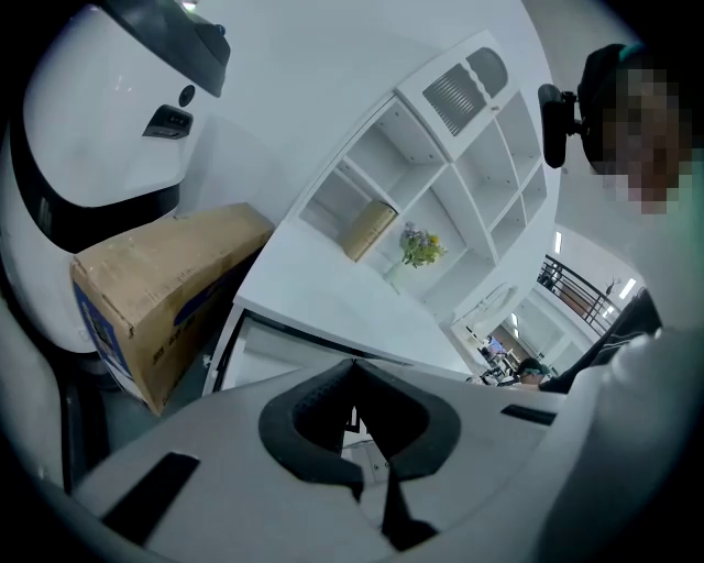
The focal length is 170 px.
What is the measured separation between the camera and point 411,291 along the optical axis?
45.16 inches

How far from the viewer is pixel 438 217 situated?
34.69 inches

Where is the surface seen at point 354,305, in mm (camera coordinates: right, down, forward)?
(4, 60, 386)

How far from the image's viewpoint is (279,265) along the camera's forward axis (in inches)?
11.48

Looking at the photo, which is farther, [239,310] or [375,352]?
[375,352]

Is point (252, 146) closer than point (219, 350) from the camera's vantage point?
No

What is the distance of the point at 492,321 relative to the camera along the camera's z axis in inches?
72.89

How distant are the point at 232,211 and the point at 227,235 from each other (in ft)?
0.588

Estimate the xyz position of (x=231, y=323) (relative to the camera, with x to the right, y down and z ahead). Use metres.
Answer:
(-0.194, 0.071, 0.226)

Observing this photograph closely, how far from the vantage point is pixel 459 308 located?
4.852 feet

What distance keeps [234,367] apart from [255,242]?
40.6cm

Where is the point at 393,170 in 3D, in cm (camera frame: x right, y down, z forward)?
(18.7, -50.7, 68.1)

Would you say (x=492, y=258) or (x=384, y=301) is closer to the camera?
(x=384, y=301)

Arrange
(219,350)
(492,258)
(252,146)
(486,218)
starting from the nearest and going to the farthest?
1. (219,350)
2. (252,146)
3. (486,218)
4. (492,258)

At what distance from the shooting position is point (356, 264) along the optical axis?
0.662m

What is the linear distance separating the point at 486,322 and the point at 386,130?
2394 mm

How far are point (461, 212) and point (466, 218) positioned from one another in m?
0.041

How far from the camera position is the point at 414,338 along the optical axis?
19.70 inches

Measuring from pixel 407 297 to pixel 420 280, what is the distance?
10.11 inches

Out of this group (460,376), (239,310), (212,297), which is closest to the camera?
(239,310)

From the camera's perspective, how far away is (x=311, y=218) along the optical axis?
2.413ft

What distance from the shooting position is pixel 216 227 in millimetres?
363

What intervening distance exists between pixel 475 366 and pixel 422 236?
153.0cm
